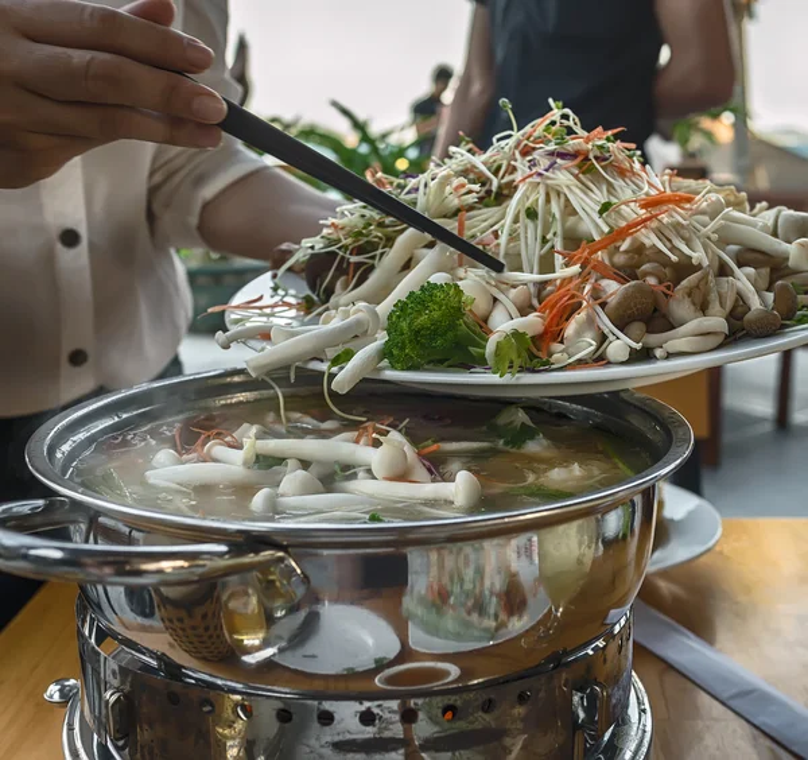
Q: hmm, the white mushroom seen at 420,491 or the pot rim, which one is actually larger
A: the pot rim
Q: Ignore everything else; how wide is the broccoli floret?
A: approximately 0.042 metres
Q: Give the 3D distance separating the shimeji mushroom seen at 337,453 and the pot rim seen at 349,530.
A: approximately 0.148 metres
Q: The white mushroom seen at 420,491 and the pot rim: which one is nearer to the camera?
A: the pot rim
